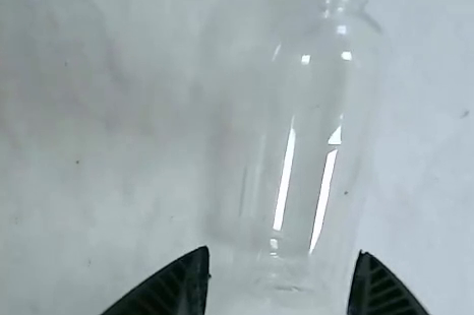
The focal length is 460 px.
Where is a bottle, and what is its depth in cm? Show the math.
Pixel: (289, 154)
Edges: (272, 292), (309, 9)
Size in the image = √((309 - 272)² + (292 - 9)²) = 285 px
Real size ≈ 11.4 cm
Depth = focal length × real size / size in the image = 460 × 11.4 / 285 = 18.4 cm
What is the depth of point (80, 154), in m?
0.18
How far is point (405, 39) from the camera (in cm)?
16.9
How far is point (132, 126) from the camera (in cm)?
17.9
